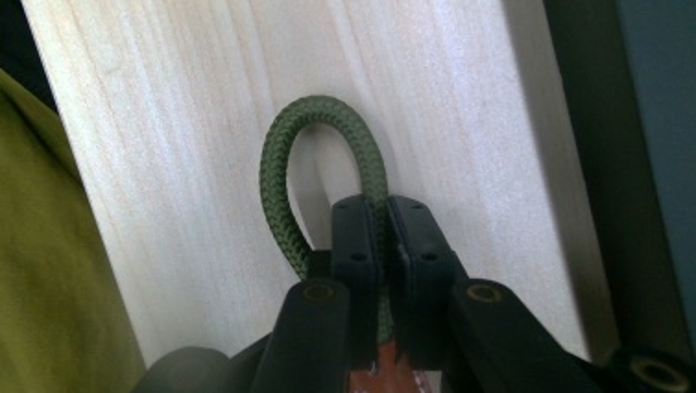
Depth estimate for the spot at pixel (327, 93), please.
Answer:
4.2 inches
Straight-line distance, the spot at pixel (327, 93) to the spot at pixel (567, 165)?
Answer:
2.6 inches
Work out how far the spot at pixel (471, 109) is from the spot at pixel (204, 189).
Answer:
3.0 inches
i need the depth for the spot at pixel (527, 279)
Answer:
4.3 inches
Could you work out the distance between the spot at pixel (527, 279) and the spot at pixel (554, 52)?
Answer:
2.3 inches
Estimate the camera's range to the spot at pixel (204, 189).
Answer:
4.4 inches
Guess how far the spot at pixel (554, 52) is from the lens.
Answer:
4.0 inches
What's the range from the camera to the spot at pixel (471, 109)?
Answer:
4.1 inches
